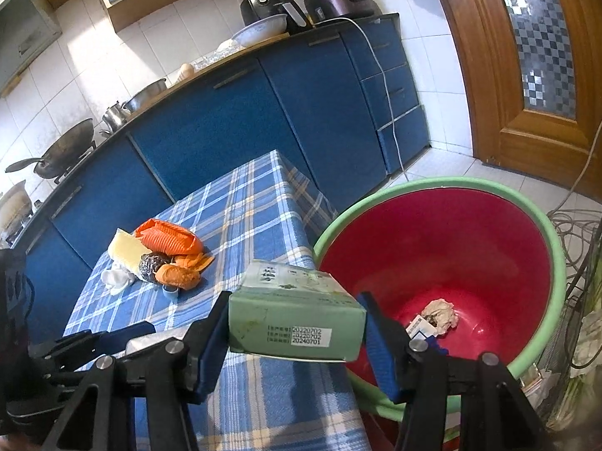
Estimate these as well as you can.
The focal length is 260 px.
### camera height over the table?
roughly 0.150 m

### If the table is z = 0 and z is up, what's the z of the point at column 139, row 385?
roughly 0.102 m

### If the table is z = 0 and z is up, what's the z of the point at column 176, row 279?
roughly 0.028 m

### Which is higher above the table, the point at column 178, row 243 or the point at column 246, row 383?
the point at column 178, row 243

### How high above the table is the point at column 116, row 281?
roughly 0.026 m

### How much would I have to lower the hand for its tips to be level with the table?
roughly 0.050 m

